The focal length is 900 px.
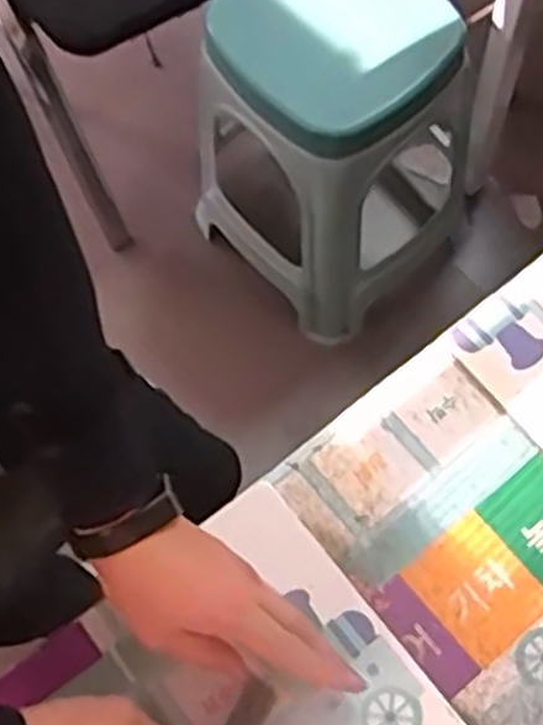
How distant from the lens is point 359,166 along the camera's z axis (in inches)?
46.75

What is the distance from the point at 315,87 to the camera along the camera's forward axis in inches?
44.76

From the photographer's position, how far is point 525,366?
650mm

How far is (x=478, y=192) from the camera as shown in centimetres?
156.1

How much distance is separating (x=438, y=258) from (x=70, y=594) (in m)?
0.83

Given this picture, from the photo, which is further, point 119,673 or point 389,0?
point 389,0

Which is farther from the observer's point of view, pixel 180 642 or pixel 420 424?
pixel 420 424

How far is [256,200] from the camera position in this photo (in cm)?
149.6

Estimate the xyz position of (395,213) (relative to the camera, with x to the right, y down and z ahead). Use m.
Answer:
(0.215, -0.254, 1.569)

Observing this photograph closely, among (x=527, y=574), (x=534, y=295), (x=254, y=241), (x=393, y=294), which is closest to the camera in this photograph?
(x=527, y=574)

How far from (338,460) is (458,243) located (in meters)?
1.01

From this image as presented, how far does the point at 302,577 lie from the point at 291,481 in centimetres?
6.8

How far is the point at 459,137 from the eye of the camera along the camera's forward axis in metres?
1.43

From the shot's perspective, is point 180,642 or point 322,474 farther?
point 322,474

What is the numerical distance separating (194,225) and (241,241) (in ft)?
0.50

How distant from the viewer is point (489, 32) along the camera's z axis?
1.30 m

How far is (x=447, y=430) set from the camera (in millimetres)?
633

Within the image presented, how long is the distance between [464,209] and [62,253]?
3.935ft

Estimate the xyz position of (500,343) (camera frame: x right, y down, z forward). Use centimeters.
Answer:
(16.9, -1.4, 65.6)

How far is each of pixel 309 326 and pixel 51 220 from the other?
3.329 ft

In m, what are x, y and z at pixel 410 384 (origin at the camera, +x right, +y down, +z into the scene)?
(0.101, 0.016, 0.651)

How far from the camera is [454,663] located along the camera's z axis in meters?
0.56

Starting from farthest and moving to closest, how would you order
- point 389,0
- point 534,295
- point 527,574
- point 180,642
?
point 389,0, point 534,295, point 527,574, point 180,642
